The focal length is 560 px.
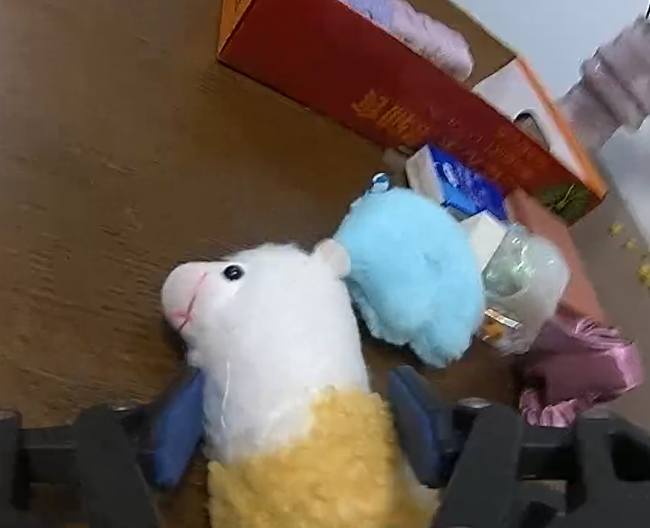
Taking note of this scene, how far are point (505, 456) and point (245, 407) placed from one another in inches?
2.86

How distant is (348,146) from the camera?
335mm

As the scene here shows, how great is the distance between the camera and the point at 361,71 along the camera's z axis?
30.9 centimetres

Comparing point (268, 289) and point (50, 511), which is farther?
point (268, 289)

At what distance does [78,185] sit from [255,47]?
0.145m

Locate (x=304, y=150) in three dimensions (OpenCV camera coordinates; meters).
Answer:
(-0.011, -0.062, 0.302)

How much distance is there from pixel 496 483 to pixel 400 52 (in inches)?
10.71

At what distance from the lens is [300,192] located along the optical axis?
27.7 centimetres

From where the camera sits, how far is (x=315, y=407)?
0.439 feet

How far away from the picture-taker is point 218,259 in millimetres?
217

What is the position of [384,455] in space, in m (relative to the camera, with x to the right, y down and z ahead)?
(0.015, 0.047, 0.130)

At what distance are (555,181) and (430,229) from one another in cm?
19.1

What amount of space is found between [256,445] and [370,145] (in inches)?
10.24

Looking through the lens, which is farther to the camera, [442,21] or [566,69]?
[566,69]

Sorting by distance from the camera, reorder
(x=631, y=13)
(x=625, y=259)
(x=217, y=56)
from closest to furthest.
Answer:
(x=217, y=56)
(x=625, y=259)
(x=631, y=13)

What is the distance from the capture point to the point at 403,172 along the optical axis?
1.183 ft

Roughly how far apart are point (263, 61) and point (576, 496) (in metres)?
0.280

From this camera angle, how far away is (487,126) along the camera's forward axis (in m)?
0.347

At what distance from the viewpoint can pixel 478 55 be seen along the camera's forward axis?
1.804ft

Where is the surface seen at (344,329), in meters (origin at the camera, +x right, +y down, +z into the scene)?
(0.006, 0.019, 0.159)

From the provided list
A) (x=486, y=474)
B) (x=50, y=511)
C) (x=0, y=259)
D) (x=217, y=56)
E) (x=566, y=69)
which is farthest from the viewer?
(x=566, y=69)

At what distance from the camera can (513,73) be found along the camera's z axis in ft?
1.816
